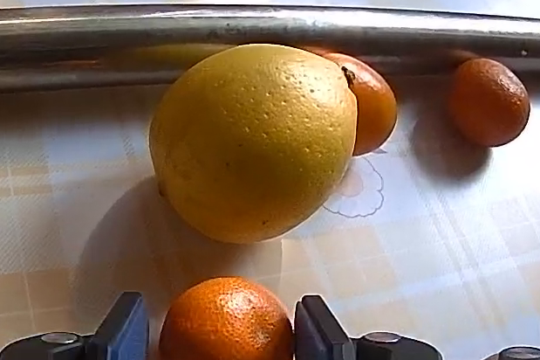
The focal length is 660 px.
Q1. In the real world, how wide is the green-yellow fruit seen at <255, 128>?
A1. 5.8 cm

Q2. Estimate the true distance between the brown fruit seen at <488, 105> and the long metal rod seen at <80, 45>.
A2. 15.8 cm

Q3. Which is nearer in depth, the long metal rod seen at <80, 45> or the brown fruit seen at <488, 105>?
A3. the long metal rod

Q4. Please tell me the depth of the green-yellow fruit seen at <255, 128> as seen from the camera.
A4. 16.7 cm

